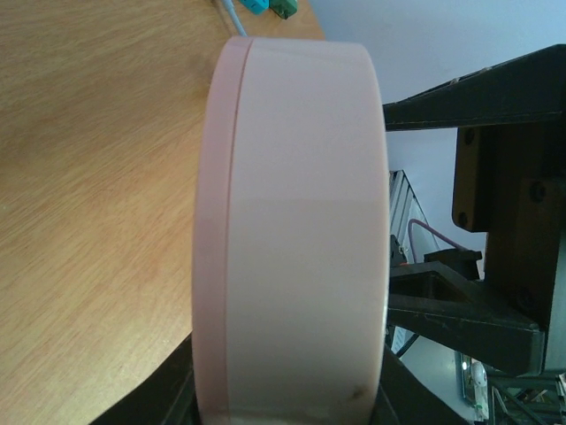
In this image, the depth of the surface at x=238, y=45 is roughly 3.0 in.
The depth of the surface at x=279, y=347 is 2.3 in.
The range from the camera to the surface at x=541, y=330 is 4.9 in.
Relative to the camera, the surface at x=162, y=269 is deeper than the surface at x=366, y=348 by 7.9 in.
Between the surface at x=26, y=279 and the surface at x=75, y=88, the lens is nearest to the surface at x=26, y=279.
As the crow flies, the surface at x=541, y=330 to the surface at x=238, y=45 is 5.5 in.
